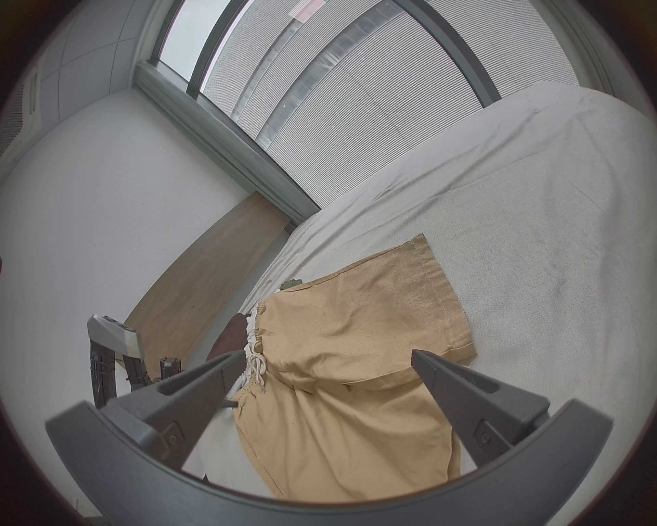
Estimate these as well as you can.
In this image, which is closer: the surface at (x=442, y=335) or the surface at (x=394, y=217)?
The surface at (x=442, y=335)
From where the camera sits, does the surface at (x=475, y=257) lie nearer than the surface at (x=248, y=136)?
Yes
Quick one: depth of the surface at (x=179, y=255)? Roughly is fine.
89cm
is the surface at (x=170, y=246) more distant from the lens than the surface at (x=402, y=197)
Yes
